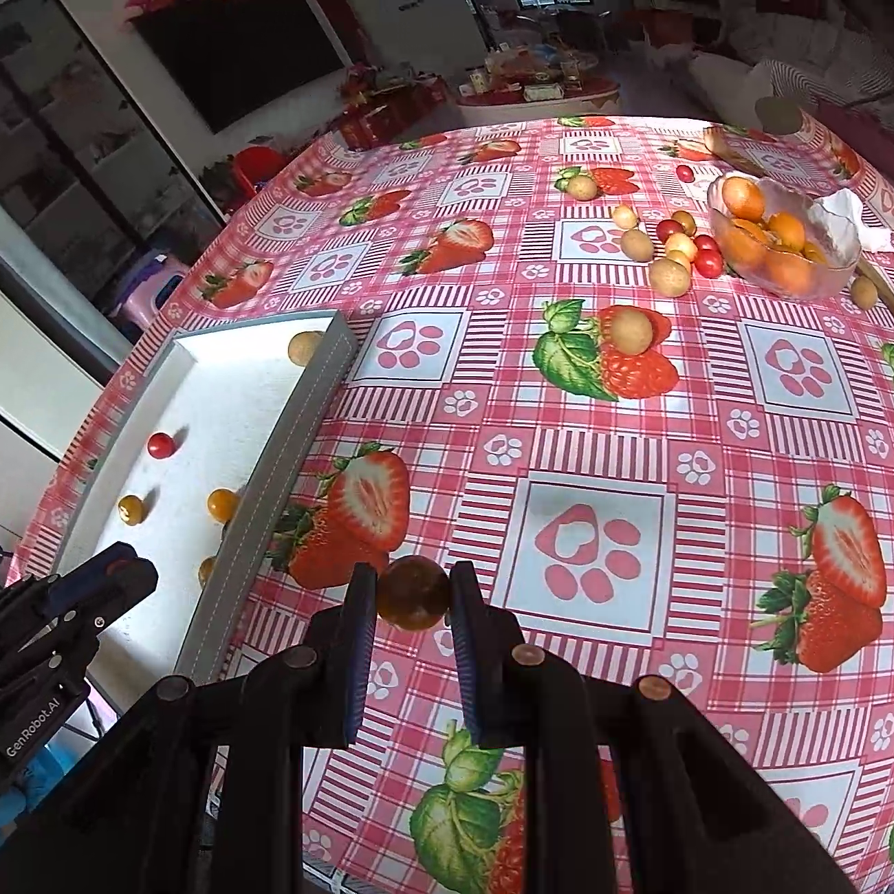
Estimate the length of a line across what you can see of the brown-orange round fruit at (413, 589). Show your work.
Actual span ≈ 2.2 cm
Endpoints: (413, 555), (413, 631)
Span in the image = 631 − 555 = 76 px
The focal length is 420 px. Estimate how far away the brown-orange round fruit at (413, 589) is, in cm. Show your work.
Depth = focal length × actual span / span in the image = 420 × 2.2 / 76 = 12.2 cm
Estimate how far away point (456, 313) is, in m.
0.27
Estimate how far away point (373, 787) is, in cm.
14.7
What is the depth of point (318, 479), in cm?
24.2
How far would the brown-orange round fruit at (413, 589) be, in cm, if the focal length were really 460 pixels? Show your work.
Depth = focal length × actual span / span in the image = 460 × 2.2 / 76 = 13.3 cm
